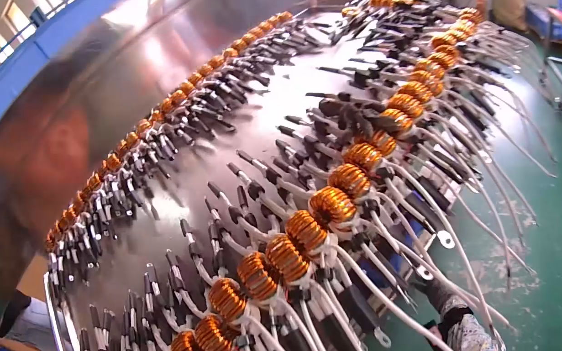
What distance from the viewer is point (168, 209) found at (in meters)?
0.67

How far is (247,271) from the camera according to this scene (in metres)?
0.36

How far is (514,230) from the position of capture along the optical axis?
1099mm

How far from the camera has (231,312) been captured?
13.46 inches

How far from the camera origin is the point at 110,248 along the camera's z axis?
644mm

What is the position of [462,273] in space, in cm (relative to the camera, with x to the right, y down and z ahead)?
(84.4, 42.8, 104.4)

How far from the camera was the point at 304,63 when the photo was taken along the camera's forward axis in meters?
0.86

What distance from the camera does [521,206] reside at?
1.09 m

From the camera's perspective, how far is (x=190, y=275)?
48.1 cm

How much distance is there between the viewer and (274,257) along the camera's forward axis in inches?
14.42

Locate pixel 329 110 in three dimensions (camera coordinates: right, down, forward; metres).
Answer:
(0.093, -0.127, 0.528)

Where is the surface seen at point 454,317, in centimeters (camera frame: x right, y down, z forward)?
(31.9, 24.7, 38.9)
